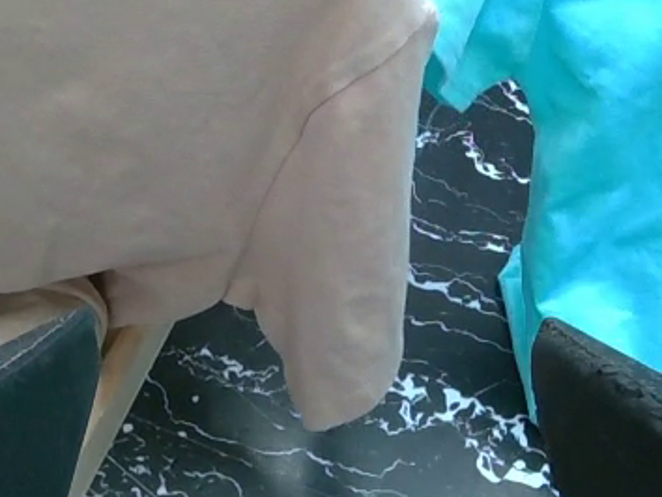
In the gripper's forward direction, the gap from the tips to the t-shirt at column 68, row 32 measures five inches.
